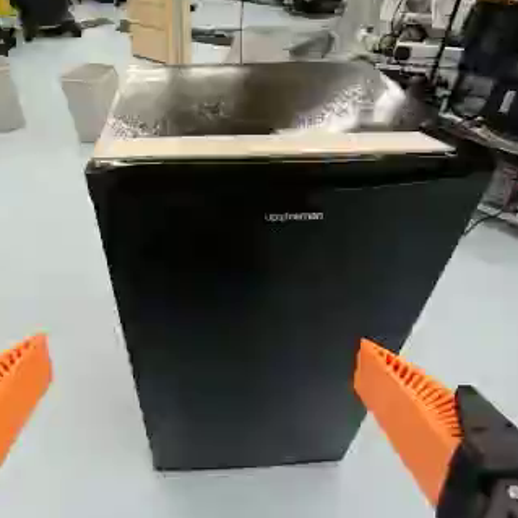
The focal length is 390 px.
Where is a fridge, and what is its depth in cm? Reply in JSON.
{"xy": [247, 312], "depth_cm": 57.7}
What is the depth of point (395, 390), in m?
0.15
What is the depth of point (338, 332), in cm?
61.7
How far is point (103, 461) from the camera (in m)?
0.94
